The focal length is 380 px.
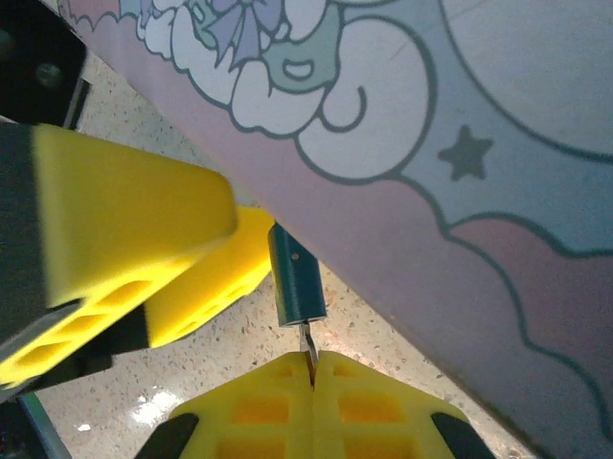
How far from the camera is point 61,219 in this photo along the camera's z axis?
0.211 ft

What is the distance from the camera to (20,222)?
0.062 metres

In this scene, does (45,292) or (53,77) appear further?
(53,77)

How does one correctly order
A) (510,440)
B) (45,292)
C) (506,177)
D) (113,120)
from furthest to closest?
(113,120) > (510,440) > (45,292) > (506,177)

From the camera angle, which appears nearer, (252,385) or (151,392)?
(252,385)

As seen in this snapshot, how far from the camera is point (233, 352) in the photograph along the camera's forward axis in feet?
0.578

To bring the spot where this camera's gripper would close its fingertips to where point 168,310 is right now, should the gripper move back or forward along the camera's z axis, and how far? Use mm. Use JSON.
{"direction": "forward", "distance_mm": 38}

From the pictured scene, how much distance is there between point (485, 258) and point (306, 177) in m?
0.026

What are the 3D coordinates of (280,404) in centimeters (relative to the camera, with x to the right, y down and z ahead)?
(-0.5, 3.3, 7.1)

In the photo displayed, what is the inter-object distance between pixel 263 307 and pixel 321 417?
104 mm

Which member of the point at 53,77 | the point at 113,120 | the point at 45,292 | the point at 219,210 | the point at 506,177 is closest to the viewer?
the point at 506,177

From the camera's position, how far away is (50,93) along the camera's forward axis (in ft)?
0.441

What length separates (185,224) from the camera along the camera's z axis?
0.257ft

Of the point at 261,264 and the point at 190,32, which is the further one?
the point at 261,264

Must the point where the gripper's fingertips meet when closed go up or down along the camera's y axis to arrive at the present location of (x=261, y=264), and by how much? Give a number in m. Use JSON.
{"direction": "up", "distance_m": 0.024}

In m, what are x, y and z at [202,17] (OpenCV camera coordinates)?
(-0.019, -0.039, 0.068)

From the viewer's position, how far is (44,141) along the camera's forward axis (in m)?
0.066

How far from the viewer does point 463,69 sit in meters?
0.042

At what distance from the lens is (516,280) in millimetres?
40

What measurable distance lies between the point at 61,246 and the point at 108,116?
225 millimetres

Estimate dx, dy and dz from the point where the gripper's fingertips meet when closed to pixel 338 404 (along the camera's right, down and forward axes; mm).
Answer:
(4, -3, -25)

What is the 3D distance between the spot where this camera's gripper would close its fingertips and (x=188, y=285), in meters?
0.059

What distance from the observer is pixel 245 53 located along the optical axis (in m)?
0.061

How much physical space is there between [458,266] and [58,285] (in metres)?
0.062

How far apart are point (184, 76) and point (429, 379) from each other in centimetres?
11.0

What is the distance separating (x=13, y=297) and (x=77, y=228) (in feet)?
0.048

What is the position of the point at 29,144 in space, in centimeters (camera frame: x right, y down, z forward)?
(-4.9, -1.5, 6.5)
